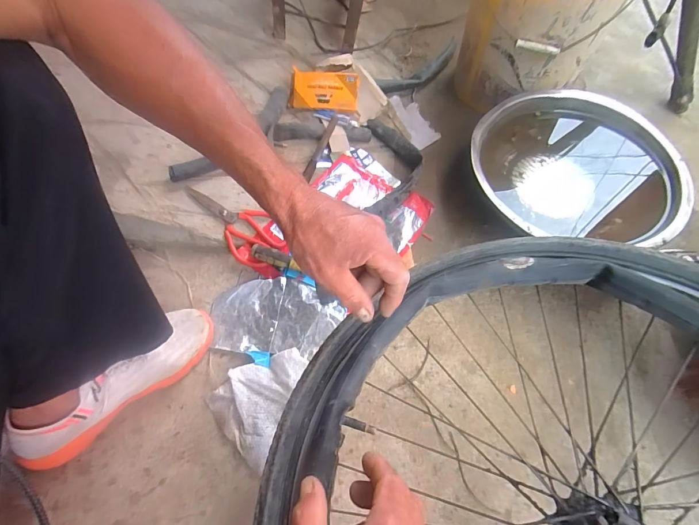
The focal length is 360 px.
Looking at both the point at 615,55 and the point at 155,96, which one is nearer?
the point at 155,96

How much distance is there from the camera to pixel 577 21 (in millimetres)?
660

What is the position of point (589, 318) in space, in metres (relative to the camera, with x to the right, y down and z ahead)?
(0.415, 0.096, 0.618)

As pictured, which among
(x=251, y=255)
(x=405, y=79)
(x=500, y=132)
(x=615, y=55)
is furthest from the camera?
(x=615, y=55)

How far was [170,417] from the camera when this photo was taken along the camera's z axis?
511mm

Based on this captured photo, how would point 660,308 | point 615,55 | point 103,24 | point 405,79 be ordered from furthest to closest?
1. point 615,55
2. point 405,79
3. point 660,308
4. point 103,24

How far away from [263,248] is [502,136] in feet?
1.772

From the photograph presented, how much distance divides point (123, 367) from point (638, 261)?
62.2 cm

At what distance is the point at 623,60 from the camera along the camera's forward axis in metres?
1.023

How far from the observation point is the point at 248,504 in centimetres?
45.8

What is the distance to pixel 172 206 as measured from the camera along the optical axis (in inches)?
24.63

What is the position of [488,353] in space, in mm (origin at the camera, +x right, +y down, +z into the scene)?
(225, 147, 575)

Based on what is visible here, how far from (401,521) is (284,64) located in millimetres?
926

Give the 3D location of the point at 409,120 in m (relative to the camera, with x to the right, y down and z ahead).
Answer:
(0.139, -0.331, 0.829)

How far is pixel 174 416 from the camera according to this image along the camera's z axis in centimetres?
51.2

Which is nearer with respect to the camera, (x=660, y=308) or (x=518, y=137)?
(x=660, y=308)

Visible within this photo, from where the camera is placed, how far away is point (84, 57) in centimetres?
27.6

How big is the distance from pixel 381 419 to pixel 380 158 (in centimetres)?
52.4

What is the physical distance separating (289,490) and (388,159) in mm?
647

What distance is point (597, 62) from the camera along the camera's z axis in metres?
0.981

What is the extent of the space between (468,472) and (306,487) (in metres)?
0.318

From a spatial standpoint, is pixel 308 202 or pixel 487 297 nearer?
pixel 308 202

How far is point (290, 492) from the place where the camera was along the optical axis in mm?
319
